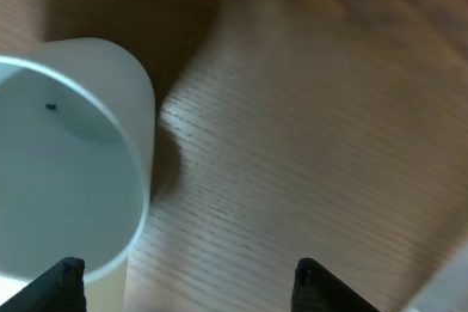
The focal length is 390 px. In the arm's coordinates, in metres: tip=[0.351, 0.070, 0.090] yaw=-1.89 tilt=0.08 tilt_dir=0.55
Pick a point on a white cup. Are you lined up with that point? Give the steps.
White cup: pixel (20, 129)
Where the gripper would land: (194, 127)
Offset right in the image ≈ -0.076 m
Offset up in the image ≈ 0.007 m
Image right, in the arm's axes = (cos(yaw), sin(yaw)) = (cos(-1.89), sin(-1.89)) = (-0.314, -0.949)
Image up, in the arm's axes = (-sin(yaw), cos(yaw)) = (0.949, -0.314)
Move = offset right × image right + offset up × image up = -0.076 × (-0.314, -0.949) + 0.007 × (0.949, -0.314) = (0.031, 0.070) m
New position = tip + move = (0.351, 0.070) + (0.031, 0.070) = (0.382, 0.140) m
Distance to move = √(0.031² + 0.070²) = 0.077 m
Lined up (within 0.02 m)? 0.077 ≥ 0.02, so no
